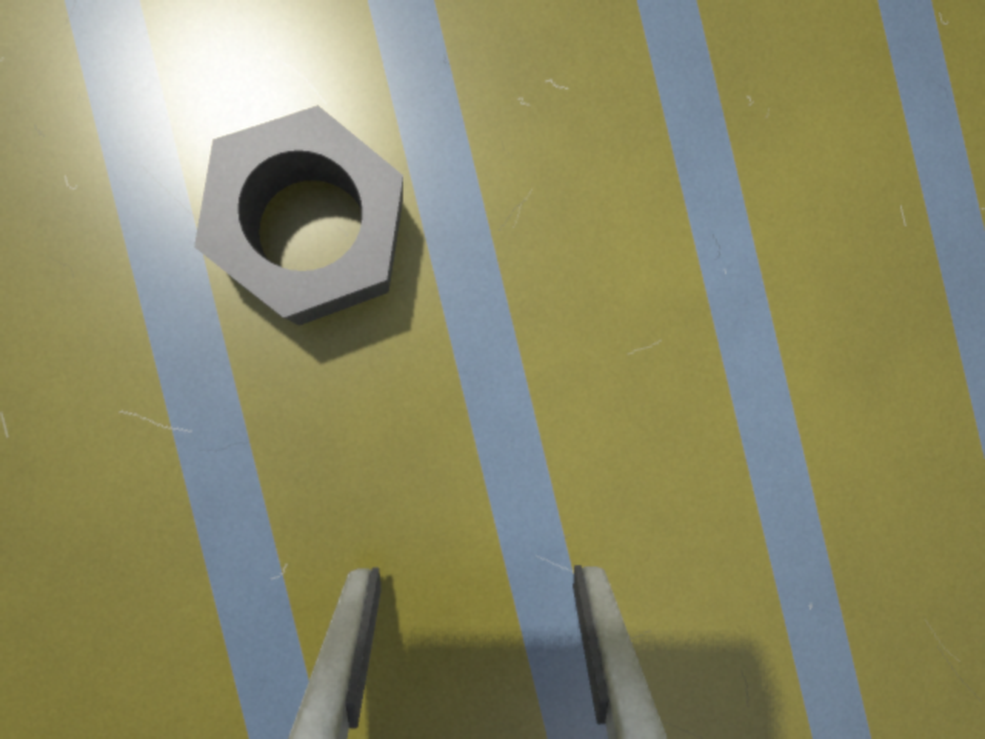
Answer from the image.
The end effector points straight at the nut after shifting 3.5 centimetres to the left and 6.9 centimetres up.
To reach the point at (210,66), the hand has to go left.
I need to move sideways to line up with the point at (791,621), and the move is 6.7 centimetres to the right.
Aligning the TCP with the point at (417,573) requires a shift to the left.
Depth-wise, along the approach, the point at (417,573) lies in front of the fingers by 0.6 centimetres.
